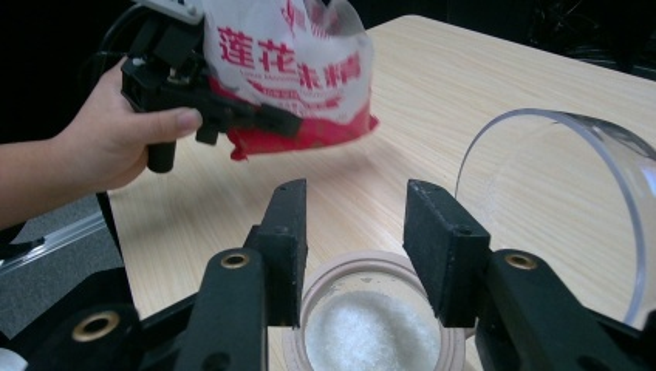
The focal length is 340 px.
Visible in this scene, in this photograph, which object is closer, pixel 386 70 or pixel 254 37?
pixel 254 37

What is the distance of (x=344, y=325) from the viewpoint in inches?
6.88

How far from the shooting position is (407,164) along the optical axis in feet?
1.155

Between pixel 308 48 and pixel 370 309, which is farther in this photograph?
pixel 308 48

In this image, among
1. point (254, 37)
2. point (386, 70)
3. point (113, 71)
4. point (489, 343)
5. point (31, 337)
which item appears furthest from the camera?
point (386, 70)

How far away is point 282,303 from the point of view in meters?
0.077

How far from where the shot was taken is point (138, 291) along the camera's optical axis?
28.5 centimetres

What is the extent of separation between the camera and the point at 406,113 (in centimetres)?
41.7

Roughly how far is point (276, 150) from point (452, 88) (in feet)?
0.898

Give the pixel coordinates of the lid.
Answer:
(557, 201)

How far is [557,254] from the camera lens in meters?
0.258

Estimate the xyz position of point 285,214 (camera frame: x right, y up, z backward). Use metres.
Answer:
(-0.010, -0.007, -0.082)

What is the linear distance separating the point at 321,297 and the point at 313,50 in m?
0.167

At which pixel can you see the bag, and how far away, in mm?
[287, 70], 246 mm

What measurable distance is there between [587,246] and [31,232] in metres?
1.628

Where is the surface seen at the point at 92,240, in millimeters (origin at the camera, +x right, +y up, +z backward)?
(-829, -195, -1176)

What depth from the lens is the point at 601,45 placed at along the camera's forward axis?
1517 mm

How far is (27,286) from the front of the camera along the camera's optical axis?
3.482ft

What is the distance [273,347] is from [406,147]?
24.1 centimetres
